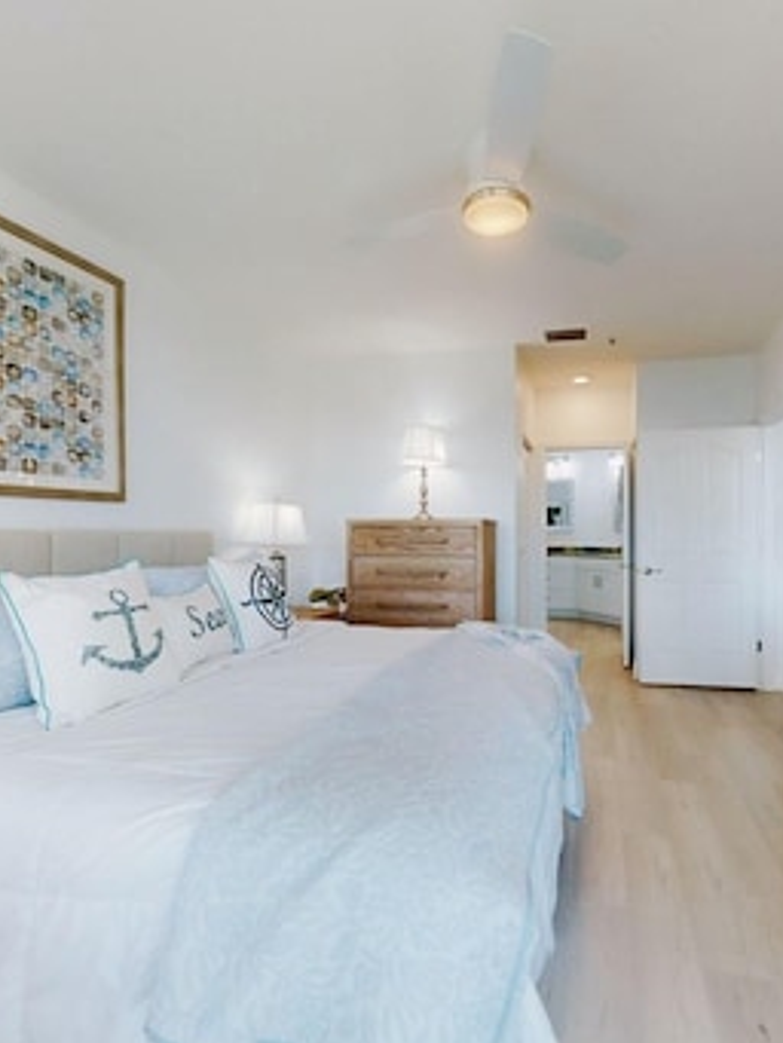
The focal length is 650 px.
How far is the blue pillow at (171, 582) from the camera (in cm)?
247.1
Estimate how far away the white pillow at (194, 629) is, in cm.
216.2
